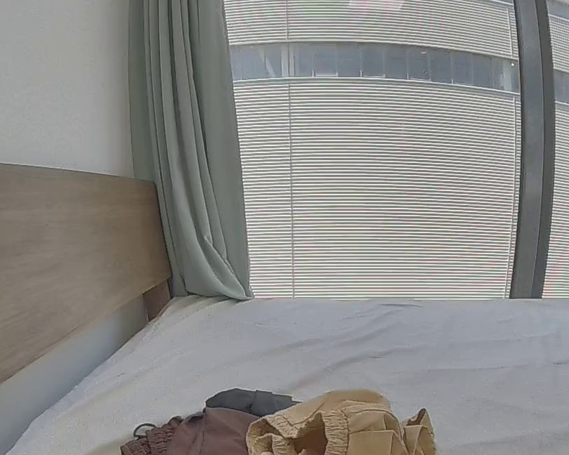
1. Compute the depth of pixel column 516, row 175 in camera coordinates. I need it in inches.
61.7 in
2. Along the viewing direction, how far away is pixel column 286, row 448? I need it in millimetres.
415 mm
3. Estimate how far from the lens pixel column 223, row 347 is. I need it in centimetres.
89.4 cm
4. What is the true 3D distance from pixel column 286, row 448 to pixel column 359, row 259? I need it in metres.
1.190 m
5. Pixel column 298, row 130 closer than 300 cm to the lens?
yes
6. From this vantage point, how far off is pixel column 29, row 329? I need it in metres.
0.600 m
